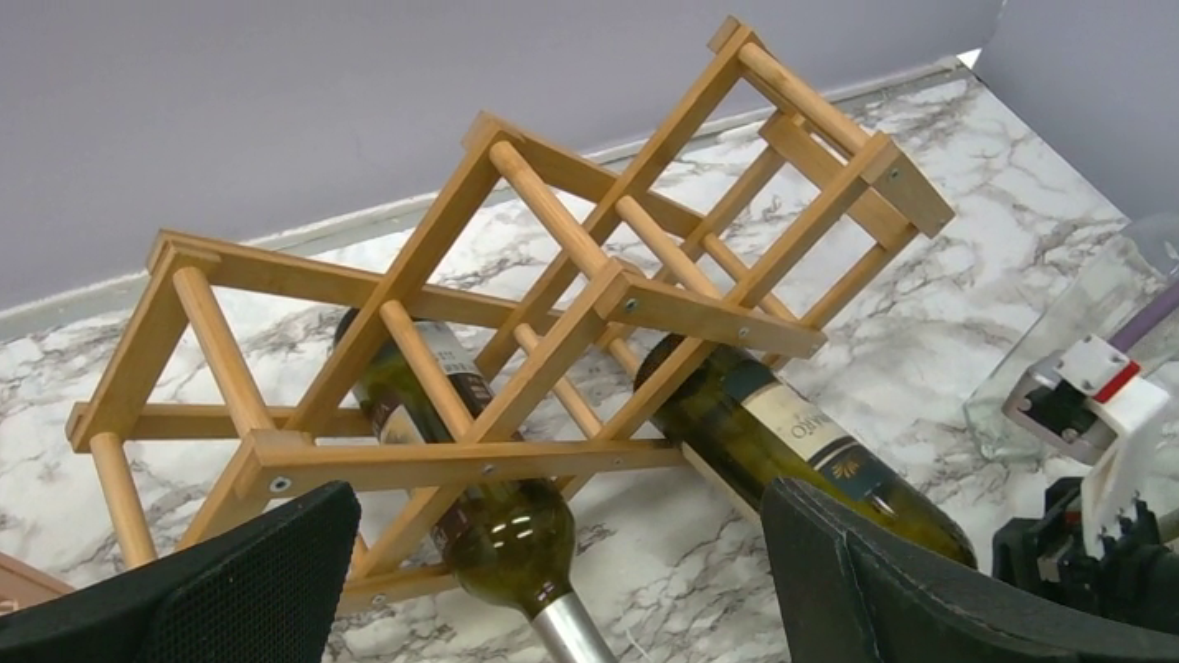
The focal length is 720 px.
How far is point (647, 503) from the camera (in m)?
0.496
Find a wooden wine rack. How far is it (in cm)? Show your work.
Pixel: (871, 182)
Edge pixels: (103, 486), (924, 176)
Apparent span = √((924 - 103)² + (486 - 176)²) = 878 px
Physical span ≈ 42.1 cm
Depth = focal length × physical span / apparent span = 720 × 42.1 / 878 = 34.5 cm
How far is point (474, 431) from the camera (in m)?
0.328
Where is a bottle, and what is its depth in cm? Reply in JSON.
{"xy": [507, 528], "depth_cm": 37.2}
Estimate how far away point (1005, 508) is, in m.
0.496
